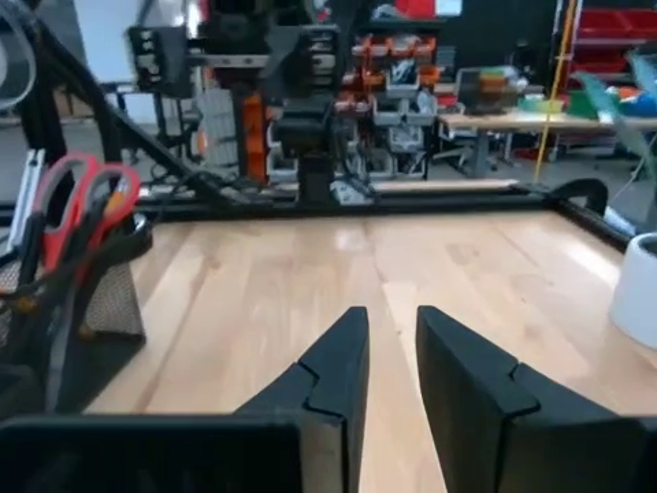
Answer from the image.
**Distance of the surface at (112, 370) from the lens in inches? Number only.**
13.3

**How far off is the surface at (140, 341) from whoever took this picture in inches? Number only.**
14.5

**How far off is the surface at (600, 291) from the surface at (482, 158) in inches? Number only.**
85.1

